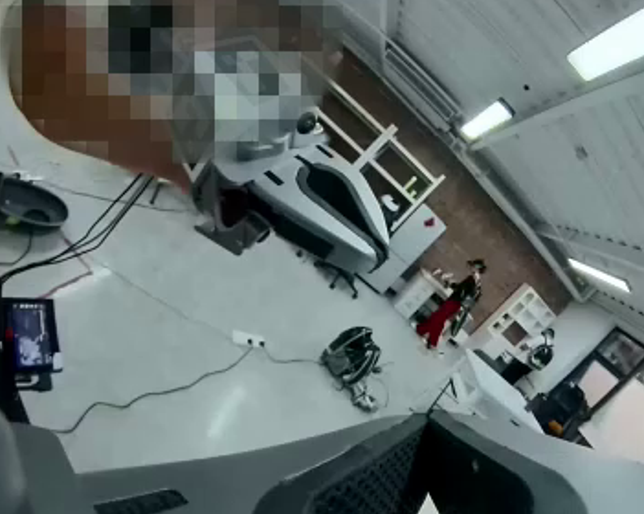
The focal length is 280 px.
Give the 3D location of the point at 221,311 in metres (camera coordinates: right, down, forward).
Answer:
(-0.699, 0.355, 1.960)

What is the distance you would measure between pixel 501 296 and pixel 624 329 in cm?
242.2

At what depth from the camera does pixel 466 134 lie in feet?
9.86

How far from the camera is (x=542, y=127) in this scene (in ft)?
6.94

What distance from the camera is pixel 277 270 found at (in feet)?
9.79

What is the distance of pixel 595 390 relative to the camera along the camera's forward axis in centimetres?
279.2

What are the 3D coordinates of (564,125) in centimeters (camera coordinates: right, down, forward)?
(210.2, -131.8, 179.2)

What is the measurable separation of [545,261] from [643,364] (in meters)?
2.62

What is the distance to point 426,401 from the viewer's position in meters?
2.51

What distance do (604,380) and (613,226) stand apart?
9.639 feet

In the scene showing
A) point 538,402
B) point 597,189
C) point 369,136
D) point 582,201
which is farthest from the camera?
point 369,136

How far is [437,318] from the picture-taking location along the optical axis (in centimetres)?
397.7

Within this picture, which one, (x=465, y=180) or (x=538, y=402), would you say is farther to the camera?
(x=465, y=180)

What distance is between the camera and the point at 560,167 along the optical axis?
90.70 inches

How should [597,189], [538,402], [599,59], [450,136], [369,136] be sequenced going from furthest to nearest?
[369,136], [450,136], [597,189], [538,402], [599,59]

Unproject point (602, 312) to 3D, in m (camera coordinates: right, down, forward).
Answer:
(5.081, 1.005, 3.314)

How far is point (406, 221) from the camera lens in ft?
13.11

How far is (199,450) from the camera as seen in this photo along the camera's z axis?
1.10 meters

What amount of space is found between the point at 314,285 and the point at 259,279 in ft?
2.60

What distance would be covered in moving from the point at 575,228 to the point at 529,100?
2226 millimetres

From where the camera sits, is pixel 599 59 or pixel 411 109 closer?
pixel 599 59

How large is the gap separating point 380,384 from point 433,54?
12.489ft

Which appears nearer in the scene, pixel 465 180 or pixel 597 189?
pixel 597 189
